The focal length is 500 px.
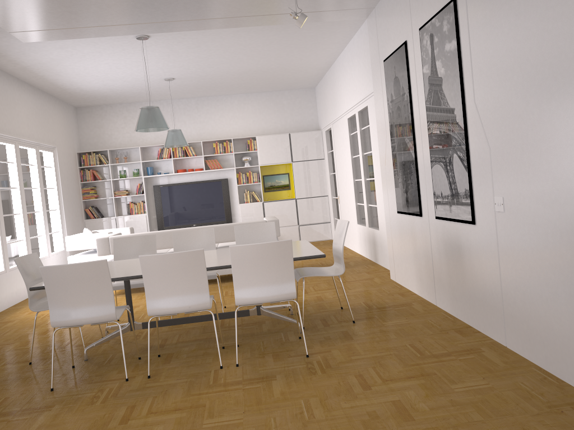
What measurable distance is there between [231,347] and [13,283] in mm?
4594

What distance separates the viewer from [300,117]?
1147 cm

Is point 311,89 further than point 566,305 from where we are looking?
Yes

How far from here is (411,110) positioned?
16.4 ft

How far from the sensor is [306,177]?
11130 mm

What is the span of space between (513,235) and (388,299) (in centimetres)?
217

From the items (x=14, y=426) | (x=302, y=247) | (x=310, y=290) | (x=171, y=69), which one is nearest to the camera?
(x=14, y=426)

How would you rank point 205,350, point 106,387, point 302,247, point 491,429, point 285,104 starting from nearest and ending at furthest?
1. point 491,429
2. point 106,387
3. point 205,350
4. point 302,247
5. point 285,104

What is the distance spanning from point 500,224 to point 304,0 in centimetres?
333

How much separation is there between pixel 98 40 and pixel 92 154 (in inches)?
181

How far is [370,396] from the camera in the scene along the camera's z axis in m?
3.04

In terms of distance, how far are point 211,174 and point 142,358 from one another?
732 centimetres

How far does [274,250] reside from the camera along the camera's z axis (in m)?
3.72

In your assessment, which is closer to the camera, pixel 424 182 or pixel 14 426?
pixel 14 426

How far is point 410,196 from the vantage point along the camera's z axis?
5.30m

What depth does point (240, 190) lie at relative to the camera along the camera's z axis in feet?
37.1

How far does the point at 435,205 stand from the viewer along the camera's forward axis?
15.1 ft

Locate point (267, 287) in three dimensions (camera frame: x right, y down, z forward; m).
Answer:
(-0.15, 0.63, 3.78)

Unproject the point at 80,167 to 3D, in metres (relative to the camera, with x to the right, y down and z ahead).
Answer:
(-4.43, -0.81, 10.68)

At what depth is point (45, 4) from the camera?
4.86m

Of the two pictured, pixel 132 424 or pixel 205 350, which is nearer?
pixel 132 424

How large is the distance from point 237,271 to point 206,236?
201 cm

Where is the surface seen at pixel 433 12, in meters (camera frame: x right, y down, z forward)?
(1.26, -1.66, 4.28)
